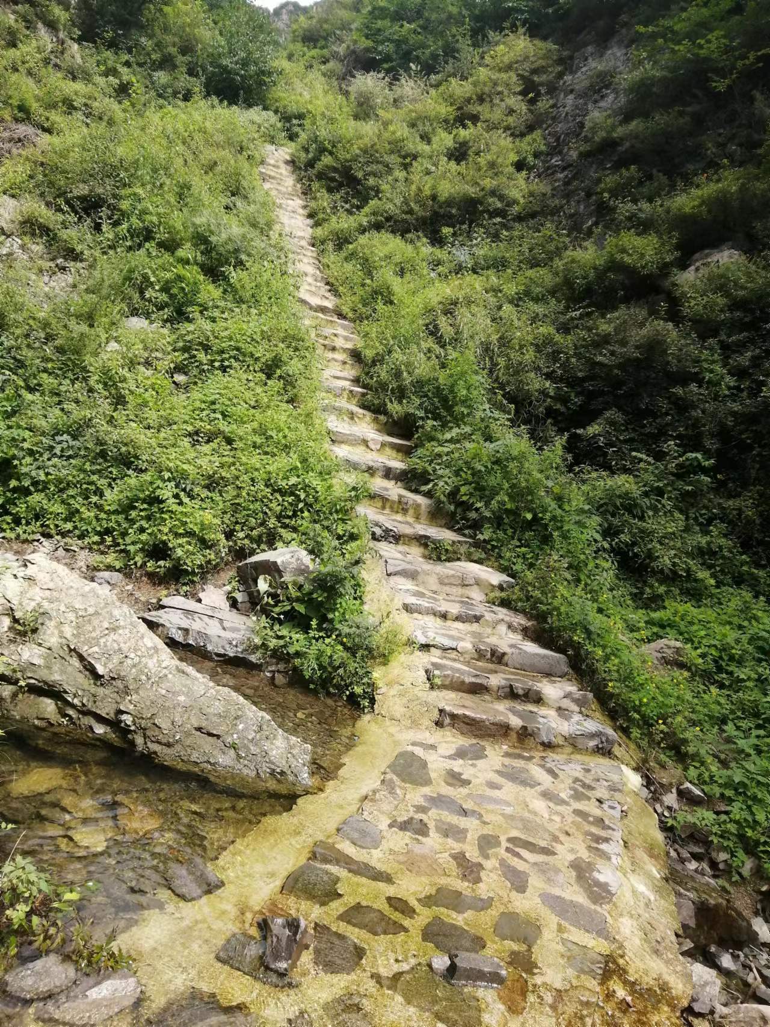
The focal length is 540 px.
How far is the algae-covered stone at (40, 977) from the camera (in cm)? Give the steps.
Edge pixels: (6, 992), (74, 966)
True size ≈ 28.3 cm
Apparent size = √((74 - 6)² + (992 - 966)²) = 73 px
Distance from the camera = focal length · true size / apparent size = 540 · 28.3 / 73 = 209.3 cm
